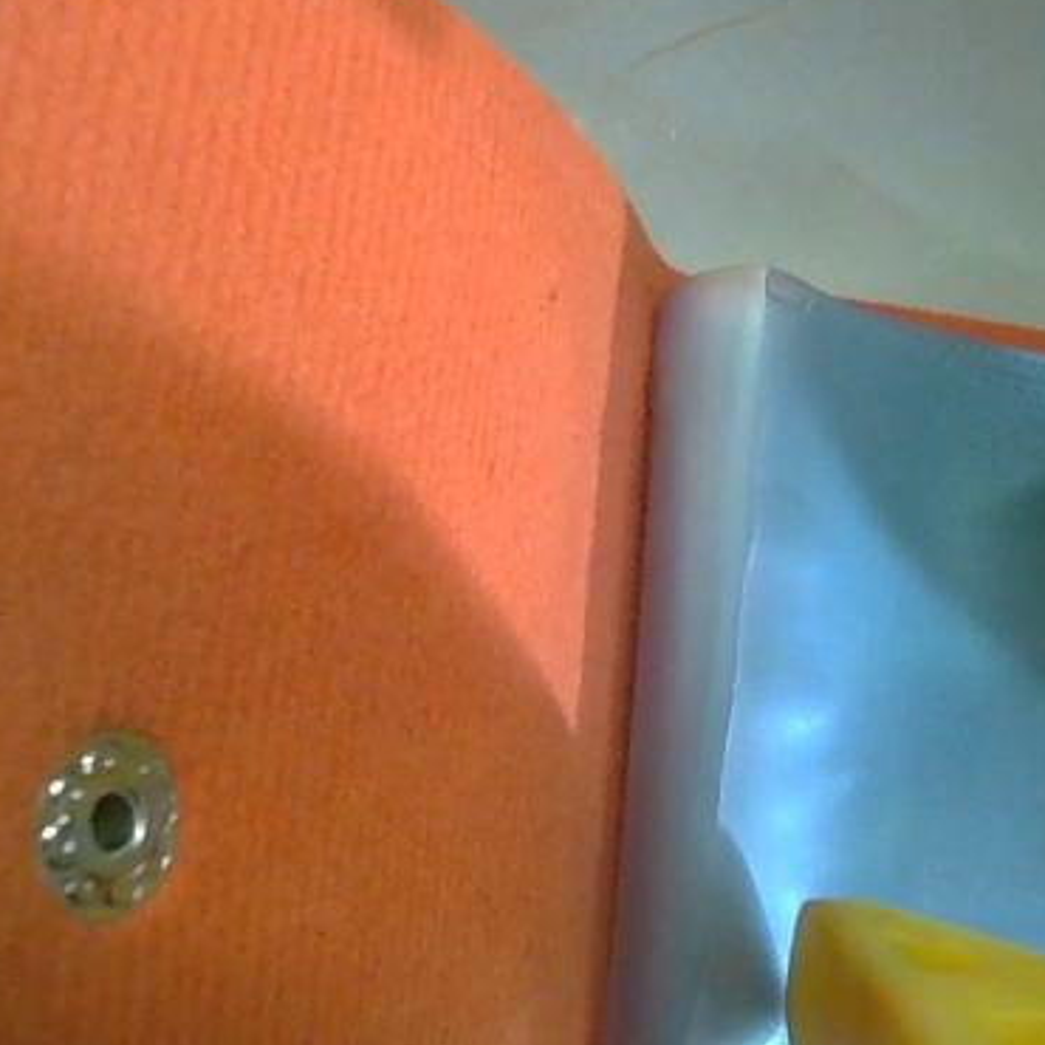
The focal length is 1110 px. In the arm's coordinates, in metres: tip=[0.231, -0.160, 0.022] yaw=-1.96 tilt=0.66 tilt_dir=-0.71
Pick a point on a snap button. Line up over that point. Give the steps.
Snap button: at (103, 826)
Going straight down, the gripper lands at: (491, 959)
Gap right in the image ≈ -0.028 m
Gap up in the image ≈ 0.015 m
Image right, in the arm's axes = (cos(yaw), sin(yaw)) = (cos(-1.96), sin(-1.96)) = (-0.379, -0.925)
Image up, in the arm's axes = (-sin(yaw), cos(yaw)) = (0.925, -0.379)
Move = gap right × image right + gap up × image up = -0.028 × (-0.379, -0.925) + 0.015 × (0.925, -0.379) = (0.024, 0.020) m
Goal = tip + move = (0.231, -0.160) + (0.024, 0.020) = (0.255, -0.140) m
Distance to move = √(0.024² + 0.020²) = 0.031 m
Lined up before the move (within 0.02 m)? 0.031 ≥ 0.02, so no
